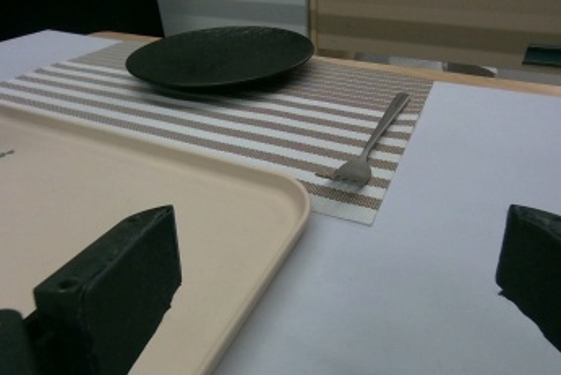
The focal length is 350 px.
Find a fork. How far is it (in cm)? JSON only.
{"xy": [354, 172], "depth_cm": 24.7}
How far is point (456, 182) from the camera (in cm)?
23.9
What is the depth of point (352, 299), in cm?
16.8
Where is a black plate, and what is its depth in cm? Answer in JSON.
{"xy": [226, 56], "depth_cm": 42.4}
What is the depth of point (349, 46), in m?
1.43
